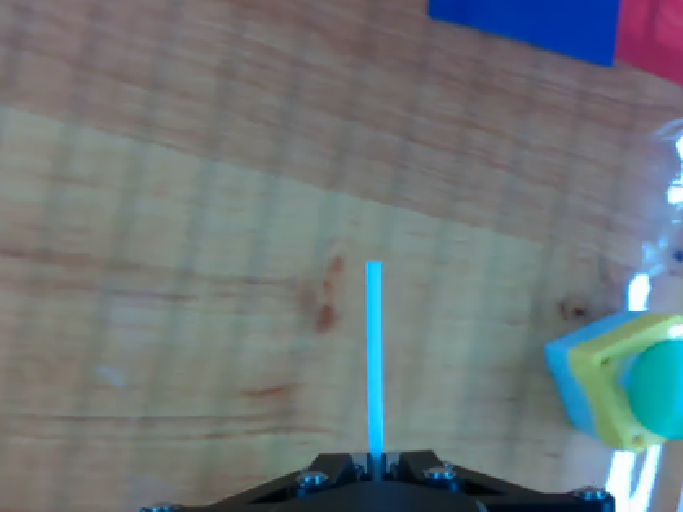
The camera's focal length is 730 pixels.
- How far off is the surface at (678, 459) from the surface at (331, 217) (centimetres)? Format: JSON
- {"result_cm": 30.0}
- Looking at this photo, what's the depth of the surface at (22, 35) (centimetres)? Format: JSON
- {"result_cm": 45.9}
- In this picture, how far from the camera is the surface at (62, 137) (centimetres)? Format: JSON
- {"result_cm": 46.2}
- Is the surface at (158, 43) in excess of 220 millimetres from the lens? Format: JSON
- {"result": true}
